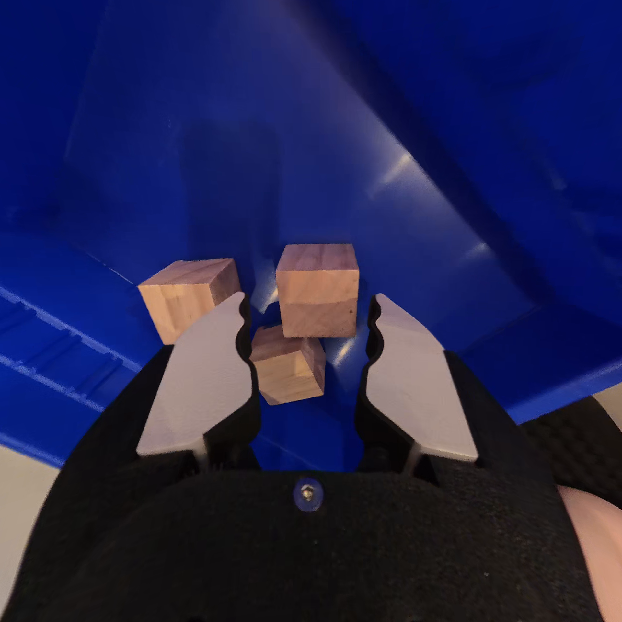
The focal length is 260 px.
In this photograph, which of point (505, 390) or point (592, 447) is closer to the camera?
point (505, 390)

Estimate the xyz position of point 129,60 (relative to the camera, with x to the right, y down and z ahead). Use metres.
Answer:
(-0.083, -0.114, 0.119)

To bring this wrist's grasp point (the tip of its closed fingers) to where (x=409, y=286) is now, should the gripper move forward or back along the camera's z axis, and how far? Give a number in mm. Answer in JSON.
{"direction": "forward", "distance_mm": 19}

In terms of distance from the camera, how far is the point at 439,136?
0.122 m

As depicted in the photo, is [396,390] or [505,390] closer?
[396,390]

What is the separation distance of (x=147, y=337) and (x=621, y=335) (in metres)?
0.255

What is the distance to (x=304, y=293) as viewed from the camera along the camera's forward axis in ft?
0.412

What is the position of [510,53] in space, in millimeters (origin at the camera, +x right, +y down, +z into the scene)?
(50, -64, 65)

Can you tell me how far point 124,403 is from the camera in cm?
7.0

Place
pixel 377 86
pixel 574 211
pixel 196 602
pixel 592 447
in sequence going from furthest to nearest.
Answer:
1. pixel 592 447
2. pixel 377 86
3. pixel 574 211
4. pixel 196 602

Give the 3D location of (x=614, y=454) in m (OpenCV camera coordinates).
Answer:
(0.236, 0.111, 0.203)

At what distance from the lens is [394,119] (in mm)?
122

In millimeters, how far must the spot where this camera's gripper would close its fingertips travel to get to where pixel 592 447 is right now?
249

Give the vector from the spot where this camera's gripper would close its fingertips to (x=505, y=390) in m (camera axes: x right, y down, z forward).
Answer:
(0.114, 0.054, 0.007)

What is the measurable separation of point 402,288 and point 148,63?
17.0cm

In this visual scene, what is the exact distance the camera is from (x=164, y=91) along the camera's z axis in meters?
0.124

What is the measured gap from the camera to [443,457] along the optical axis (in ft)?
0.197

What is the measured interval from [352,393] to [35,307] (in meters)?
0.206

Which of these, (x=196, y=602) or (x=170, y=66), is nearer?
(x=196, y=602)

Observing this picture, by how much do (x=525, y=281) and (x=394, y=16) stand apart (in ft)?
0.476

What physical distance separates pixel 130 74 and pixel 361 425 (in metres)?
0.180

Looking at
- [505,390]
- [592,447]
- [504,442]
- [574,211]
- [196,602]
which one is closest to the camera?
[196,602]

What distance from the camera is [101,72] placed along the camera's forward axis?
0.400ft

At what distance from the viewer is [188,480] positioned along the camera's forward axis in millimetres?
51

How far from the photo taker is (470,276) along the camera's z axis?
6.15 inches

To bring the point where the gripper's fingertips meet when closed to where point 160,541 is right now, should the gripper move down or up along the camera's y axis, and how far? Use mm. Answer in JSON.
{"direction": "down", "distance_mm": 46}

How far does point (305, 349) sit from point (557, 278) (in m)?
0.141
